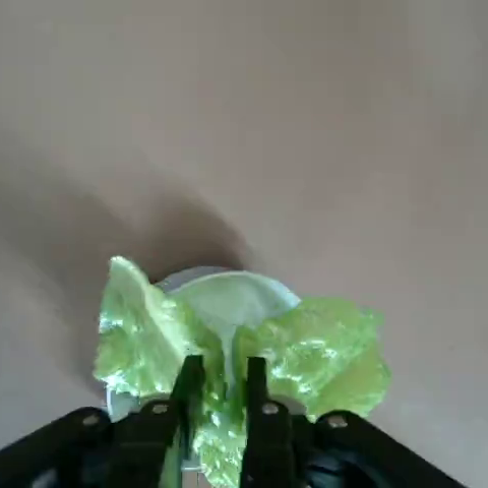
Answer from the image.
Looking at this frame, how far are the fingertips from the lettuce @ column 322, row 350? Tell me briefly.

Straight-line range from the fingertips to the lettuce @ column 322, row 350: 3.9 cm.

